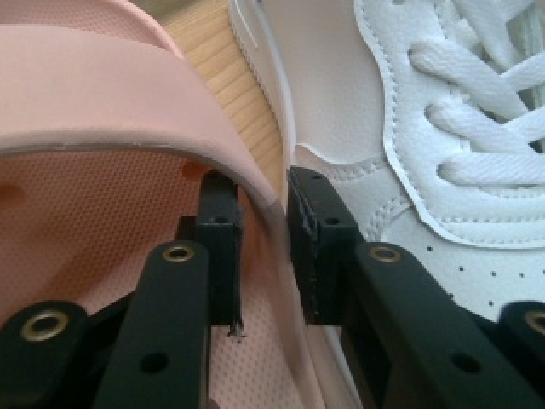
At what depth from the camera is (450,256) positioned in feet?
0.314

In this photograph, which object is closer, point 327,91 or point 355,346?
point 355,346

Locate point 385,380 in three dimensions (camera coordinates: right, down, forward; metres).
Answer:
(0.019, 0.030, 0.066)

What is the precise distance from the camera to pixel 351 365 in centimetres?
7.9

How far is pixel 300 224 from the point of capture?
90mm

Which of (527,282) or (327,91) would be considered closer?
(527,282)

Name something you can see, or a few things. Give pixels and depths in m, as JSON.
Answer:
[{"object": "white sneaker", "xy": [424, 171], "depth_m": 0.099}]

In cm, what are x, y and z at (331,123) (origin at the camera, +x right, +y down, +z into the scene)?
(1.8, -2.6, 11.9)

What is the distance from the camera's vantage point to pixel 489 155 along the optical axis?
0.098 meters

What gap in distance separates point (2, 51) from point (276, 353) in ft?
0.353

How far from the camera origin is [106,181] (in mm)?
136

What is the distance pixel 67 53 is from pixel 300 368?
104 millimetres

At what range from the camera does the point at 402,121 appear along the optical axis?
0.101 m

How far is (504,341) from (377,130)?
60mm

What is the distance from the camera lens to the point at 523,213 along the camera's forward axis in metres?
0.100

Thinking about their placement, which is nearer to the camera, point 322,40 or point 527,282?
point 527,282

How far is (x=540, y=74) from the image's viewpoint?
109 mm

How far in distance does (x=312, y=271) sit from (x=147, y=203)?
0.269ft
